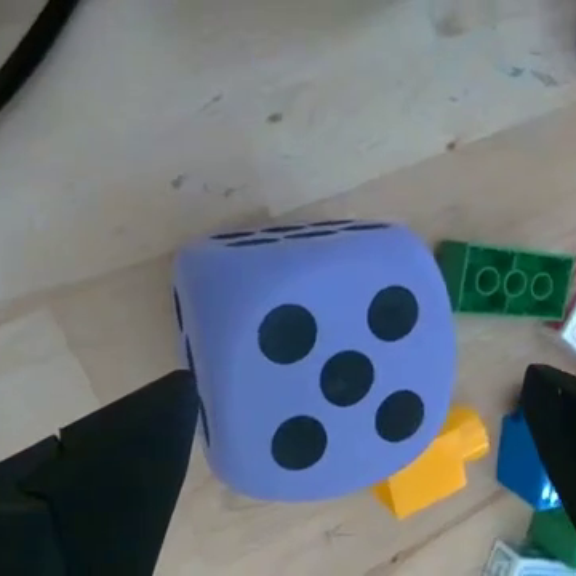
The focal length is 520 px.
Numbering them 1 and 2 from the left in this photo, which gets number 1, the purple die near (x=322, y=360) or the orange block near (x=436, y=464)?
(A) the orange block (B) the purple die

(B)

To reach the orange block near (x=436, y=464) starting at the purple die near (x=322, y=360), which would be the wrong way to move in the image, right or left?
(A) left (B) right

(A)

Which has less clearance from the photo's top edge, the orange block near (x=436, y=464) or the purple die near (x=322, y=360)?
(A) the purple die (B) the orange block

(A)

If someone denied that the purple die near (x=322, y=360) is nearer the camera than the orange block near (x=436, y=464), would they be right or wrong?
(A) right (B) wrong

(B)

